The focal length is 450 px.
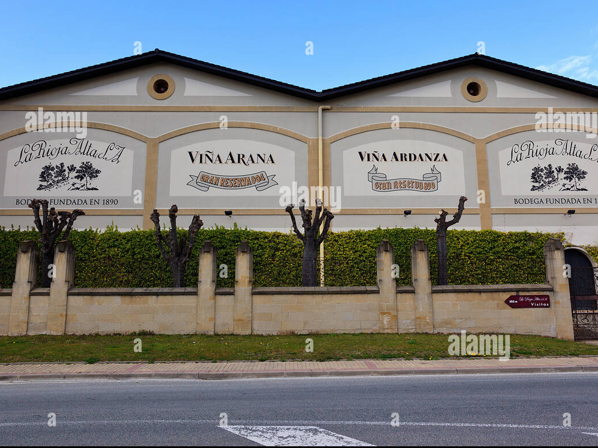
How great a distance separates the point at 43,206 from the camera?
17055 mm

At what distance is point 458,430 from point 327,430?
155 centimetres

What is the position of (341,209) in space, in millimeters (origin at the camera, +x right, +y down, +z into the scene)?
(2090, -718, 22189)

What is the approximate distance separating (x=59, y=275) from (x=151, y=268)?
4.56 m

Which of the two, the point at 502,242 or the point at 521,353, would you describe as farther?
the point at 502,242

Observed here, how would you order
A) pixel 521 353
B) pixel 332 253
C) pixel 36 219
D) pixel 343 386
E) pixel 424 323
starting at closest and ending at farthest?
pixel 343 386
pixel 521 353
pixel 424 323
pixel 36 219
pixel 332 253

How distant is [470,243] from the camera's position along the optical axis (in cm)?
2047

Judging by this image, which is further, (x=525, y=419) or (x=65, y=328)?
(x=65, y=328)

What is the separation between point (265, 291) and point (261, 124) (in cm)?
1113

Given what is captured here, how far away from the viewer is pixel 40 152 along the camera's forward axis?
75.2 feet

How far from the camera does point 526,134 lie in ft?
76.4

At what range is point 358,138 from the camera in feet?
75.9

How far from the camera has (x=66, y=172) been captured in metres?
22.7

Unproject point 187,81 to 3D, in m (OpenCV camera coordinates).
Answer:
(-5.86, -7.51, 23.94)

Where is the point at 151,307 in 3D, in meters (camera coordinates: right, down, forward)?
(-4.81, 2.73, 14.92)

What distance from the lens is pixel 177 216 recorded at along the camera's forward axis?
2222 cm

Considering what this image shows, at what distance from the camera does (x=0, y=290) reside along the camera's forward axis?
15244 mm

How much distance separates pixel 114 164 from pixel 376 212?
13288 millimetres

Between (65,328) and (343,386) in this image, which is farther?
(65,328)

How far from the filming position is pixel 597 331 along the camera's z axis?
15687 mm

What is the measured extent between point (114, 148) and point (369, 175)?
12946 millimetres

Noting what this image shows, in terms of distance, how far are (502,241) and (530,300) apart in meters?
6.19

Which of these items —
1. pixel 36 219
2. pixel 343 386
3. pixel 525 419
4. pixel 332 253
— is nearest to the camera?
pixel 525 419
